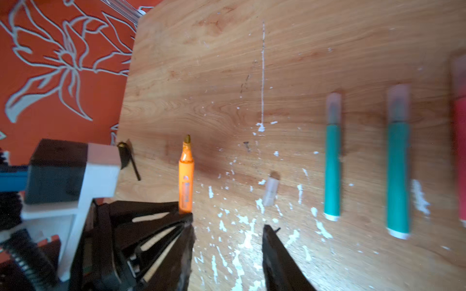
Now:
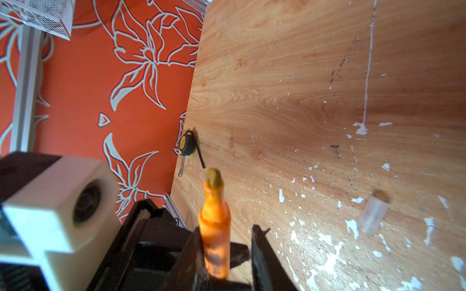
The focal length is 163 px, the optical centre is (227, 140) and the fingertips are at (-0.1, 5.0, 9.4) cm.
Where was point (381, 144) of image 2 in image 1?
[272, 138]
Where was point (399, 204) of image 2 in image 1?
[284, 179]
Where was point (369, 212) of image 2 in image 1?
[268, 189]
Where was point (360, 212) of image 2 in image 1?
[263, 191]
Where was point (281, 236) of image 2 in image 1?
[212, 229]
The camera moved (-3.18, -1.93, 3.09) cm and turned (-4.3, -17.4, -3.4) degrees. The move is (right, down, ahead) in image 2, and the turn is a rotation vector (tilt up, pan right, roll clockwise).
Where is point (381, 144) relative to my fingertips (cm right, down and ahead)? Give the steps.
In image 1: (272, 138)
Lens distortion: small
Corrected for the turn = (272, 138) rotated by (4.3, 17.4, 3.4) degrees = (333, 129)
Shift in x = 333 - 381 = -48 px
Pixels from centre = 333 - 227 = 106 px
Depth = (focal length * move right - pixels from centre * move ahead) / shift = (163 * (-3.18) - 106 * 3.09) / (-48) = (-518.34 - 327.54) / (-48) = -845.88 / (-48) = 17.6 cm
Right of the camera = (x - centre x) * depth / focal length = (381 - 227) * 17.6 / 163 = 16.6 cm
Down from the camera = (y - centre y) * depth / focal length = (144 - 140) * 17.6 / 163 = 0.4 cm
From the fingertips = (right, down, depth) - fingertips = (16.6, 0.4, 17.6) - (-0.1, 5.0, 9.4) = (16.7, -4.6, 8.2) cm
Between the fingers? no
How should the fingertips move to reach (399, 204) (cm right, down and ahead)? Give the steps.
In image 1: (284, 179)
Lens distortion: small
Corrected for the turn = (284, 179) rotated by (4.3, 17.4, 3.4) degrees = (344, 177)
Shift in x = 344 - 399 = -55 px
Pixels from centre = 344 - 227 = 117 px
Depth = (focal length * move right - pixels from centre * move ahead) / shift = (163 * (-3.18) - 117 * 3.09) / (-55) = (-518.34 - 361.53) / (-55) = -879.87 / (-55) = 16.0 cm
Right of the camera: about 16.9 cm
Down from the camera: about 5.8 cm
From the fingertips = (right, down, depth) - fingertips = (16.9, 5.8, 16.0) - (-0.1, 5.0, 9.4) = (17.0, 0.8, 6.6) cm
Between the fingers? no
